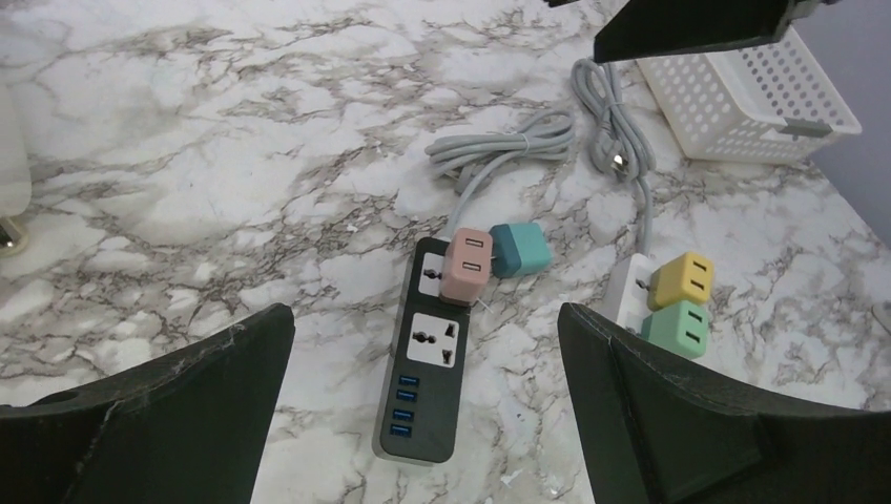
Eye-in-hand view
Which side of the pink plug located at (469, 252), left or right, should a spoon go if it must sit between the pink plug located at (469, 252) and the white power strip located at (626, 310) in the picture?
Right.
If a card slides sideways across the lens and the white power strip located at (626, 310) is still visible after the pink plug located at (469, 252) is hidden, which side did the card come from, right or left?
Left.
Loading items starting from the right side of the image, is the green plug located at (676, 326) loaded after or before the black power strip located at (416, 429)?
Before.
When handing tools across in bottom-to-top image order, which of the white power strip located at (626, 310) or the black power strip located at (416, 429) passes over last?
The white power strip.
Ignoring the half of the frame that the green plug located at (676, 326) is in, which half remains to look at, right or left?
Left.
Holding the gripper still, which way must the yellow plug located at (682, 278) be shifted, left or right as the camera sees it, to end up at the gripper?
Left.
